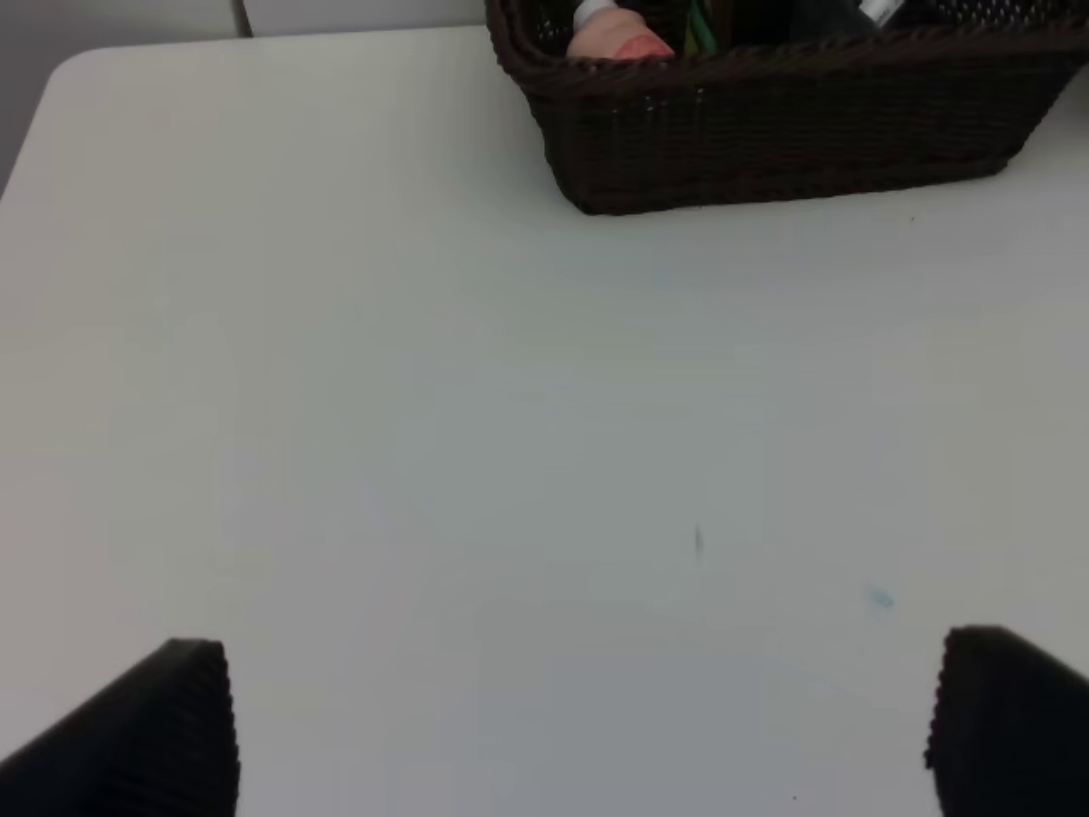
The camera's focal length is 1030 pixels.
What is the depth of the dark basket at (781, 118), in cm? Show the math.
Physical size ~ 23.8 cm
Opposite edges: (530, 107), (1050, 107)
Apparent size = 1050 - 530 = 520 px
Depth = focal length * physical size / apparent size = 1030 * 23.8 / 520 = 47.1 cm
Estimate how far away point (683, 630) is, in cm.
38.2
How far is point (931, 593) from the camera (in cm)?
39.2
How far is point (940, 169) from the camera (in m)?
0.508
